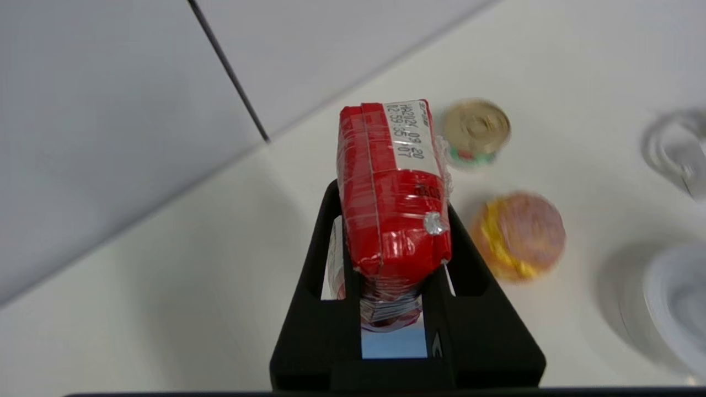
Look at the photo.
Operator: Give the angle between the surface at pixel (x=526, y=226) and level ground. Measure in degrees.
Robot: 11
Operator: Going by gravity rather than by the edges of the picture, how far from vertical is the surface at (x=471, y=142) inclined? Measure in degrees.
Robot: 82
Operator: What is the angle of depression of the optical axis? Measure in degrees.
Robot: 61
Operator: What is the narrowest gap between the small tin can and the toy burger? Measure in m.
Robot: 0.06
